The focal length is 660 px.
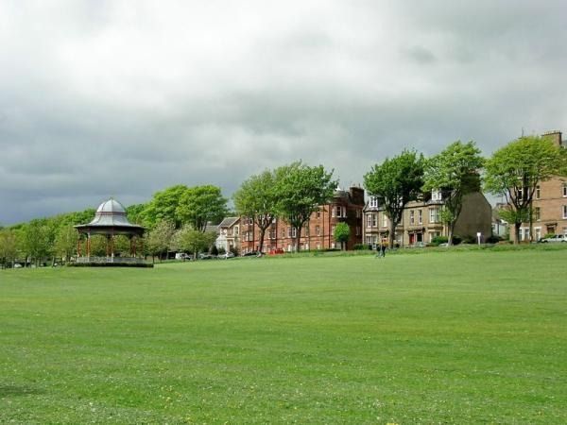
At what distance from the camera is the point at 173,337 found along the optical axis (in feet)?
67.8

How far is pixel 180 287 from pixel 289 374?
104 ft

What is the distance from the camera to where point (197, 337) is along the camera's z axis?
20.7 m

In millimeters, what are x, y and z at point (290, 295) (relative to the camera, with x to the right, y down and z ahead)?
(399, 4657, 37375)

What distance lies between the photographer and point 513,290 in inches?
1513

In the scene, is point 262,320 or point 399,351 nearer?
point 399,351

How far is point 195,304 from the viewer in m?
32.7

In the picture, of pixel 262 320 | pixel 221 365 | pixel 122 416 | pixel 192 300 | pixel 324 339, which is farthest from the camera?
pixel 192 300

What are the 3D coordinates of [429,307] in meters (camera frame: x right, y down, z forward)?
(6.55, 4.26, 29.75)

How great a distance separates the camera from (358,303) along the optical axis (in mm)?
32000

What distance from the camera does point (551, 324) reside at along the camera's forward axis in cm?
2409

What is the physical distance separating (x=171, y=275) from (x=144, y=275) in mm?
2908

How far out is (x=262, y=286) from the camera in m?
44.9

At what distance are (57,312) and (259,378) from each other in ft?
56.6

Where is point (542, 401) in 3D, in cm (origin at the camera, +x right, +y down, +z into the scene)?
(488, 356, 1248)

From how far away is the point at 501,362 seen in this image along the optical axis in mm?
16719

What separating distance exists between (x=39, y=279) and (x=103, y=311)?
3283cm

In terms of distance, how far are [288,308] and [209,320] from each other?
5.71 m

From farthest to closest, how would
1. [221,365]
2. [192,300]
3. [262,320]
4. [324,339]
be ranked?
[192,300] > [262,320] > [324,339] > [221,365]

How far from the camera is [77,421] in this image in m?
10.5

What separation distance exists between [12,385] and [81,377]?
4.81ft
